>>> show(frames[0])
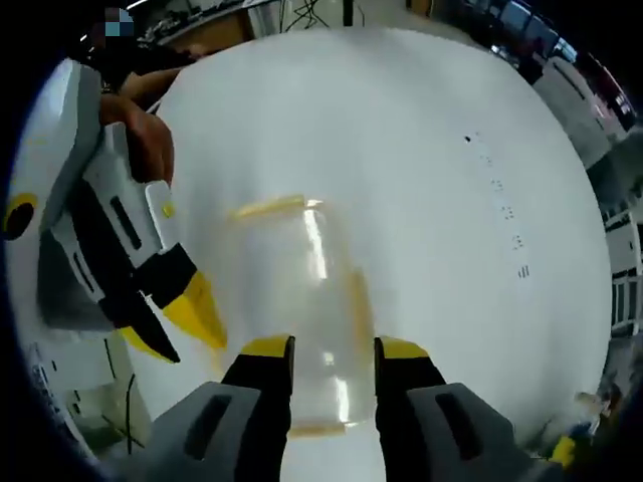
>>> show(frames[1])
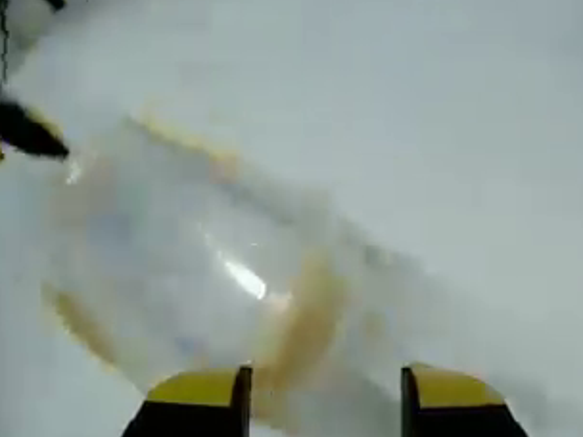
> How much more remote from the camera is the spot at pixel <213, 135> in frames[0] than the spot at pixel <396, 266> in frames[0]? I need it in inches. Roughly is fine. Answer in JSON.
{"value_in": 2}
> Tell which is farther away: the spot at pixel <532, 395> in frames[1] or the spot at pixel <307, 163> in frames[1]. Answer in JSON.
{"value": "spot at pixel <307, 163> in frames[1]"}
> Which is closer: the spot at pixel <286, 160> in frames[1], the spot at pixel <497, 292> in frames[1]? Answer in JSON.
{"value": "spot at pixel <497, 292> in frames[1]"}
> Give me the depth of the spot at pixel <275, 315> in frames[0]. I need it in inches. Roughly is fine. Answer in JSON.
{"value_in": 8}
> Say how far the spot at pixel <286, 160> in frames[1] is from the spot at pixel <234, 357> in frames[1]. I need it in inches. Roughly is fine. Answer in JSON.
{"value_in": 5}
